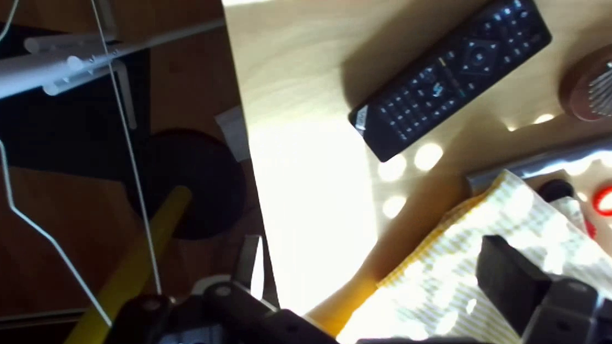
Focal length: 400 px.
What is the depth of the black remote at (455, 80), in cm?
32.1
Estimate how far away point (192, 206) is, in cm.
122.7
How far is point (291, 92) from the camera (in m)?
0.35
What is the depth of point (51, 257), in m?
1.39
